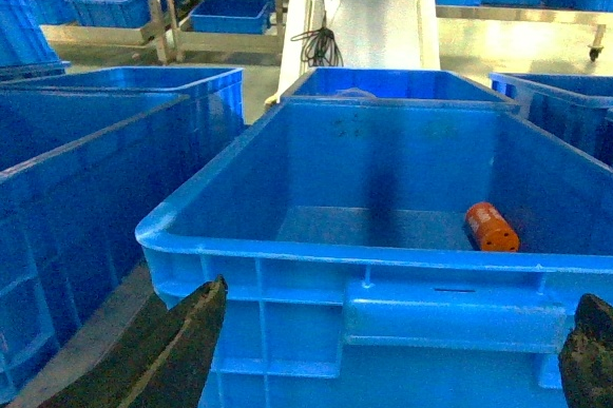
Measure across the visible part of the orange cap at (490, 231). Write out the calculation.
Physical size ≈ 4.6 cm
Edges: (474, 242), (507, 220)
Apparent size = sqrt((507 - 474)^2 + (242 - 220)^2) = 40 px
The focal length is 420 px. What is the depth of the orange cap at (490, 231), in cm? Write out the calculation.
Distance = focal length * physical size / apparent size = 420 * 4.6 / 40 = 48.3 cm
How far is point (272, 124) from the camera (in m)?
0.490
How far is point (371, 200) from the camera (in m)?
0.635
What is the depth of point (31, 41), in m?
0.957
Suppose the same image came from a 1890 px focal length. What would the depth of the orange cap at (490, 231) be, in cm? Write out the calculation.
Distance = focal length * physical size / apparent size = 1890 * 4.6 / 40 = 217.3 cm
